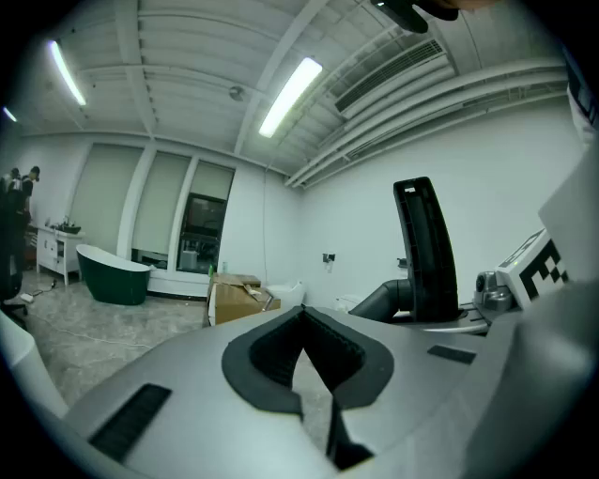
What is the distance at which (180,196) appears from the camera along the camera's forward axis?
1.960 metres

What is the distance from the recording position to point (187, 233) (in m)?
2.196

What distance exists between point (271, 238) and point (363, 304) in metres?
2.726

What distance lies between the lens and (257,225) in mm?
2660

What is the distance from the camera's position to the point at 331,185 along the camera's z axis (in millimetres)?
2366

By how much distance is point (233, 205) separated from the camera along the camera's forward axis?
2.438m

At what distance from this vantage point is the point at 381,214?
5.079ft

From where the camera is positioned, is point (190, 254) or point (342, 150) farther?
point (190, 254)

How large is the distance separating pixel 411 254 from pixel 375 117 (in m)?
1.872

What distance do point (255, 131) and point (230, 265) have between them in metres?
2.335

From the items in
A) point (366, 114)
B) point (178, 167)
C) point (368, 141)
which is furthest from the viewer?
point (178, 167)

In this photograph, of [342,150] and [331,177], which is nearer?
[342,150]

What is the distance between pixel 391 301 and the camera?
5.00 inches

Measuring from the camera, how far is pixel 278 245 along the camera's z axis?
2.841 m

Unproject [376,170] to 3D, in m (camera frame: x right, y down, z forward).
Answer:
(1.035, -0.936, 1.657)

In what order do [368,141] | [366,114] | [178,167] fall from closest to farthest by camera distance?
[366,114] → [368,141] → [178,167]

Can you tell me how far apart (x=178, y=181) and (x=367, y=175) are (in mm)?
3176

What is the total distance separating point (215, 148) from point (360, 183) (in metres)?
2.568

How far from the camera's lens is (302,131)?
6.217 ft

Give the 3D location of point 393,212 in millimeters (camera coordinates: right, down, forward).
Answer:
(1078, -304, 1420)

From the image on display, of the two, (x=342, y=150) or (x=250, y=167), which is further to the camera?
(x=250, y=167)

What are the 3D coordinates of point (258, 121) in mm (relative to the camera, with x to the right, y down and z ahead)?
(-633, -1808, 1745)

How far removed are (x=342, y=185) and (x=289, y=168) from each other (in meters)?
1.342
